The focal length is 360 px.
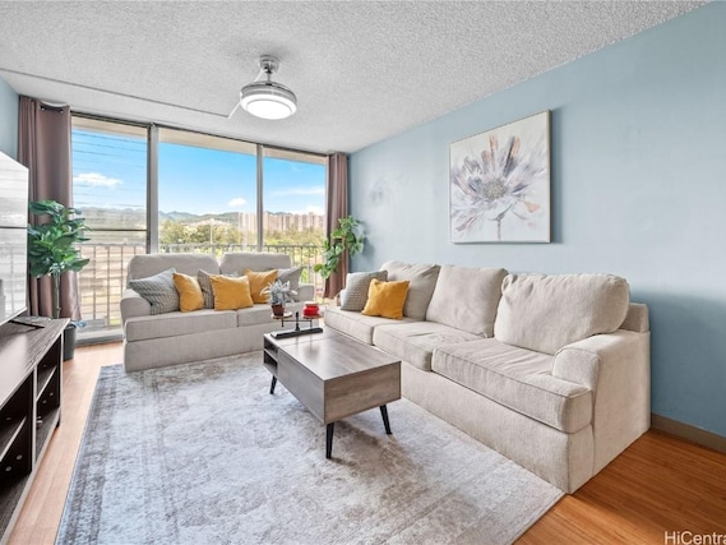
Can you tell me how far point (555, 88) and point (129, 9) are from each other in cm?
287

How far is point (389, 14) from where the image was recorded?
2100 mm

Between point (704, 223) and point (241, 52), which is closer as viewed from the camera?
point (704, 223)

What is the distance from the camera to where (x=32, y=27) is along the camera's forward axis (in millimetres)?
2248

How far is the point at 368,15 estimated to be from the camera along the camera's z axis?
211 cm

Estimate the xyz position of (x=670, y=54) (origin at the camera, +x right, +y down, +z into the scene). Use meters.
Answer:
(1.82, -1.29, 2.15)

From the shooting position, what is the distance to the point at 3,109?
3.03m

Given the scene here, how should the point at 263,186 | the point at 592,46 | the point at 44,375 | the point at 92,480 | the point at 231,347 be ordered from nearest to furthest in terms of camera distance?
the point at 92,480 < the point at 44,375 < the point at 592,46 < the point at 231,347 < the point at 263,186

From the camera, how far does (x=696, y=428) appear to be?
6.79ft

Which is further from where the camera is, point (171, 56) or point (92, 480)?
point (171, 56)

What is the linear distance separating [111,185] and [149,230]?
23.9 inches

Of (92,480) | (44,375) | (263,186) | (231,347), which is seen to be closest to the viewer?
(92,480)

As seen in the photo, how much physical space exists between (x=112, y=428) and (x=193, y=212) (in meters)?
3.12

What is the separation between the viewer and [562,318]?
2179 millimetres

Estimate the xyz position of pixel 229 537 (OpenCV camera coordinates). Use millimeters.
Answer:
(-496, 981, 1327)

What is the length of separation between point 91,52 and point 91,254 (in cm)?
250

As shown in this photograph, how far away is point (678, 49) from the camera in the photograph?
2.11 m

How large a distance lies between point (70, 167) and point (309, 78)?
262 cm

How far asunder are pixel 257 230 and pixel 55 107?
2.33 metres

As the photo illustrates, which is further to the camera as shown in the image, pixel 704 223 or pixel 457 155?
pixel 457 155

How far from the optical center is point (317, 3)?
6.57 feet

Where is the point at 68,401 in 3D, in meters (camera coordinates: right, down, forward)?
(-2.04, 0.89, 2.48)

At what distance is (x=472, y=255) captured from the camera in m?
3.42
